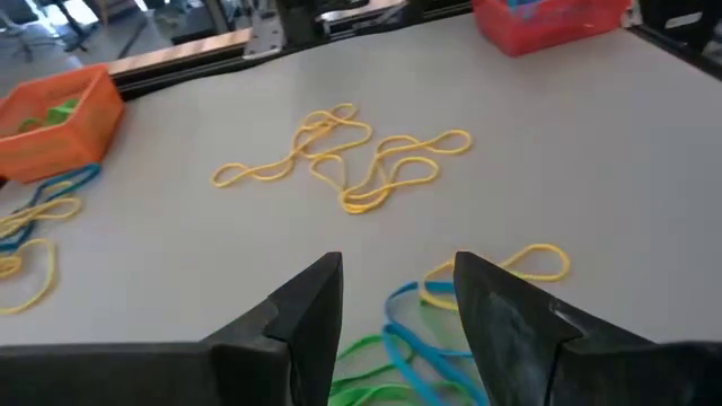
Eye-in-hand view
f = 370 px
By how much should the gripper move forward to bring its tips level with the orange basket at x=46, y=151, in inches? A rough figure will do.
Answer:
11 in
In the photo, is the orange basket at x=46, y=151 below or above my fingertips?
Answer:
Above
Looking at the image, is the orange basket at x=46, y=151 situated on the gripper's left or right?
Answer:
Left
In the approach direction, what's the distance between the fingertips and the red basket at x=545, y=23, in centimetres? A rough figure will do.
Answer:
32 cm
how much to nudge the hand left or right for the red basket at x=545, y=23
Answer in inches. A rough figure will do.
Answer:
Right 7 in
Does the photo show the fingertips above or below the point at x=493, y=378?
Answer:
Above
